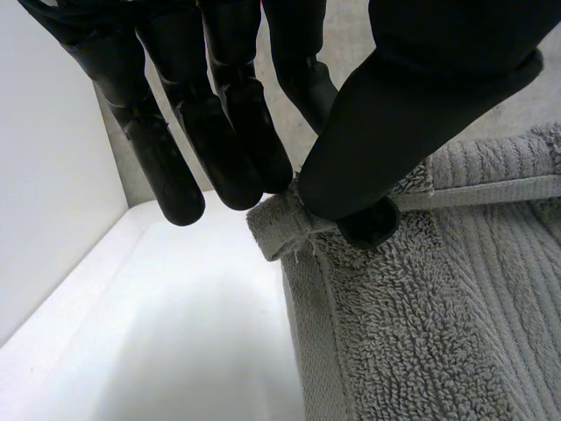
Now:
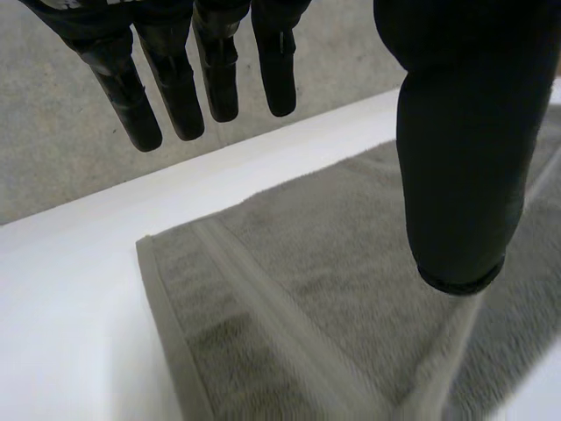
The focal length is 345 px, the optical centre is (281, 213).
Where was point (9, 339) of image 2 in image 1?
[210, 293]
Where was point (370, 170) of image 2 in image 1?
out of view
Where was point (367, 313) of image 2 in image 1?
out of view
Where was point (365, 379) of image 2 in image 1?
out of view
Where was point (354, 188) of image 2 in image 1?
out of view
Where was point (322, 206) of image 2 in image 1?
out of view
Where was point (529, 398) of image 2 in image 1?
out of view
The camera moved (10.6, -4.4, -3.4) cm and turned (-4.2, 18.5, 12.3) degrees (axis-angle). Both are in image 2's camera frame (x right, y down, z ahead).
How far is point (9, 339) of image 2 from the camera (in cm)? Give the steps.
In image 1: (210, 293)
Lens distortion: small
Corrected for the turn = (210, 293) rotated by (4.2, -18.5, -12.3) degrees = (103, 302)
Disparity in x = 103 - 9 = 94 px
Pixels from centre = 103 - 281 = -178 px
Depth = (focal length * move right - pixels from centre * move ahead) / disparity = (345 * 10.6 - (-178) * (-3.4)) / 94 = (3657 - 605.2) / 94 = 3051.8 / 94 = 32.5 cm
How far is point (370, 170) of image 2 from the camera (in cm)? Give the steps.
In image 1: out of view, so can't triangulate
Depth by eye: about 48.0 cm
